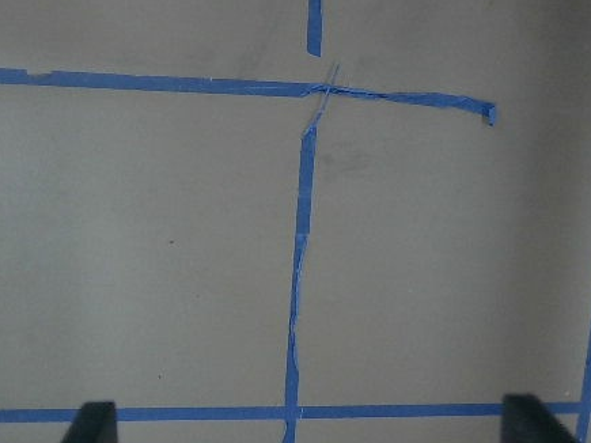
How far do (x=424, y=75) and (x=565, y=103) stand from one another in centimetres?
11.1

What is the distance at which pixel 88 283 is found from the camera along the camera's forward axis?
0.441 meters

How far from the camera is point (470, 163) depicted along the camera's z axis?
0.467 meters

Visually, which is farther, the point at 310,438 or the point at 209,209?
the point at 310,438

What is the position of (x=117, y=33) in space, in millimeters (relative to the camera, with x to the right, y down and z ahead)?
(-118, -125, 405)

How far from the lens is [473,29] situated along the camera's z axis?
443mm

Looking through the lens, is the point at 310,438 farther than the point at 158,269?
Yes

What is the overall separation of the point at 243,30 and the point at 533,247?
272mm

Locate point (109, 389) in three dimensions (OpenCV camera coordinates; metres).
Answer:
(-0.136, 0.122, 0.462)

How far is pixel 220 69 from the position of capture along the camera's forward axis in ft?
1.383

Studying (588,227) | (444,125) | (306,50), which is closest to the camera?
(306,50)

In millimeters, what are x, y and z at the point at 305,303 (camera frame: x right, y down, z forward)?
(7, 61, 471)

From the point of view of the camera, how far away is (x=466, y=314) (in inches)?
19.46

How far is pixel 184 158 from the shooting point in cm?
43.1

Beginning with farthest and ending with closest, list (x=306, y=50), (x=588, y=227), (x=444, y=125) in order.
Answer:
(x=588, y=227), (x=444, y=125), (x=306, y=50)

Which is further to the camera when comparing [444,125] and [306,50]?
[444,125]

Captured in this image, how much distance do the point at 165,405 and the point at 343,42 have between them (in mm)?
294

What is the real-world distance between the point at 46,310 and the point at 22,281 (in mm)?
27

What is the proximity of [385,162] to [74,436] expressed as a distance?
0.357m

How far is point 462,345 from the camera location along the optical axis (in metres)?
0.500

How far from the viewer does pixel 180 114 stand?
42.4 cm

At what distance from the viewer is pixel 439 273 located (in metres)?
0.483

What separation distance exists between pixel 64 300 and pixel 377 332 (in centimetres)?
23.1
